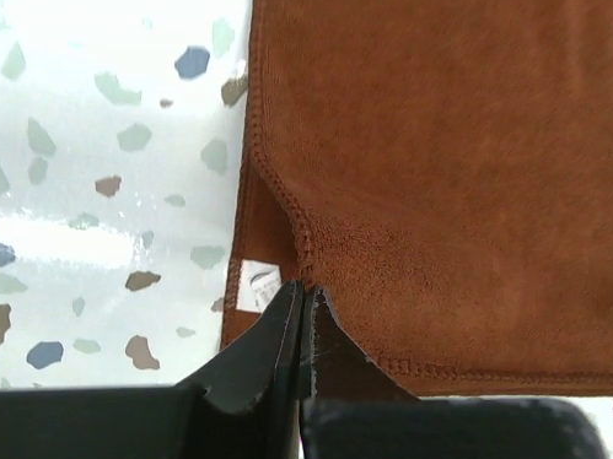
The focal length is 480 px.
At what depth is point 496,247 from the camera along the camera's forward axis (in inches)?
9.47

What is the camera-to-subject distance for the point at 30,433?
1.30 inches

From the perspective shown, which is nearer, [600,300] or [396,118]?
[396,118]

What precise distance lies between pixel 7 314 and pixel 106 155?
82 mm

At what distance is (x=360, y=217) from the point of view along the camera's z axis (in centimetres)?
21.4

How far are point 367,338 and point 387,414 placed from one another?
7.86 inches

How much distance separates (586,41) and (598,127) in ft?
0.14

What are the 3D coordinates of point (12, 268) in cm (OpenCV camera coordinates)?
(-12.5, 1.6, 21.0)

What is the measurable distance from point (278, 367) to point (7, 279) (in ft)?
0.58

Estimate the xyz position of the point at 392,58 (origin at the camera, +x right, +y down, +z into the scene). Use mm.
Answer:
(39, -77, 212)

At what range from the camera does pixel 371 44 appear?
209 mm

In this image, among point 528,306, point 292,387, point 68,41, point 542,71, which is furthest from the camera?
point 528,306

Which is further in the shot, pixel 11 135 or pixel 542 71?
pixel 542 71

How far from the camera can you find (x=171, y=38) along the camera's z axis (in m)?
0.20

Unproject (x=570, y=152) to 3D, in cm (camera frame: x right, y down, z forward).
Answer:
(13.5, -3.9, 23.6)

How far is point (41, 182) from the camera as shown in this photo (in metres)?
0.20

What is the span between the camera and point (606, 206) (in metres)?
0.25

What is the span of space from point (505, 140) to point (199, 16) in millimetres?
152

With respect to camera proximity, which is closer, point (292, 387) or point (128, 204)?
point (292, 387)

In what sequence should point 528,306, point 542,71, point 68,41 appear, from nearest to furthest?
point 68,41, point 542,71, point 528,306

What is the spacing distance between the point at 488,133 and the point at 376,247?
0.259 ft

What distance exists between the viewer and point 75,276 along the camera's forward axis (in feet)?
0.71

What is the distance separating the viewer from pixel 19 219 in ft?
0.68
